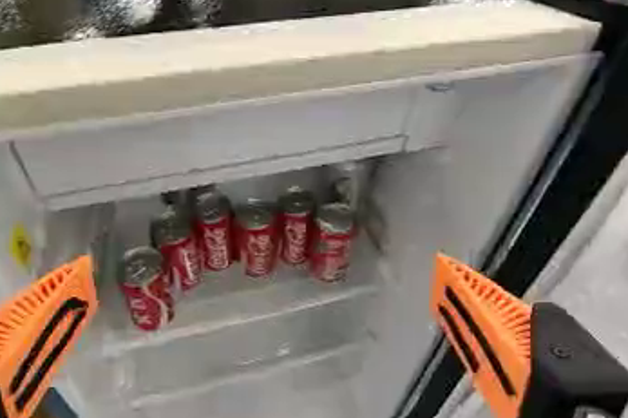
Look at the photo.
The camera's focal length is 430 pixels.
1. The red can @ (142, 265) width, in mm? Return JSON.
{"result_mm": 47}
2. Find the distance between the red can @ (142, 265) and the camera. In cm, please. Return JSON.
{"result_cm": 49.4}
